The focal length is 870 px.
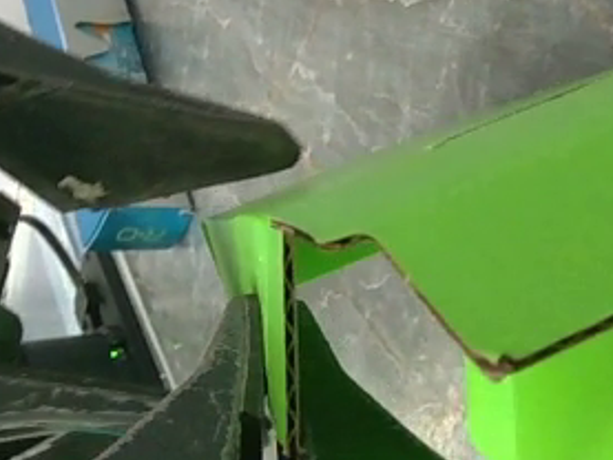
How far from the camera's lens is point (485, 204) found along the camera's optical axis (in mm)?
76

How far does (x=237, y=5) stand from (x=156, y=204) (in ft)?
0.354

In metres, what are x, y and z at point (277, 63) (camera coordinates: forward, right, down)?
(0.350, -0.012, -0.068)

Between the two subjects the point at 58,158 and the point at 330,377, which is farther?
the point at 58,158

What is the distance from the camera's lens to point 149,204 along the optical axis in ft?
1.390

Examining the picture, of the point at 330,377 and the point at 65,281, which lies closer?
the point at 330,377

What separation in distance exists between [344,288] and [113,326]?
0.249m

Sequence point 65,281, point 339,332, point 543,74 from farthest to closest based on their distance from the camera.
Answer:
point 65,281
point 339,332
point 543,74

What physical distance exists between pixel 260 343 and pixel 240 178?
0.291 ft

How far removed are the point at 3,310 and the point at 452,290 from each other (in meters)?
0.173

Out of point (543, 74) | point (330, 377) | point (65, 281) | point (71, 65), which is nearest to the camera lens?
point (330, 377)

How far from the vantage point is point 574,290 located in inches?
2.52

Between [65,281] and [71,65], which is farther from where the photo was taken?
[65,281]

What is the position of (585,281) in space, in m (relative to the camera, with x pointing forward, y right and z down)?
(0.065, 0.021, 0.004)

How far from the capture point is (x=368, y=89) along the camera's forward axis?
0.970 feet

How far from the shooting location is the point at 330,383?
10.5 centimetres

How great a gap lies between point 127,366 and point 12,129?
314 mm

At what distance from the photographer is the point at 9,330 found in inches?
8.53

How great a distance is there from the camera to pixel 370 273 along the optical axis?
11.83 inches

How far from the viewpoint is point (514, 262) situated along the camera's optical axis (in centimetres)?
6.8

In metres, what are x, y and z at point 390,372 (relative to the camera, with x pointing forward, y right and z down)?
(0.293, 0.028, 0.048)

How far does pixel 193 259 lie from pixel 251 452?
35.3 centimetres

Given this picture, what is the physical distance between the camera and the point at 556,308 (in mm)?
63
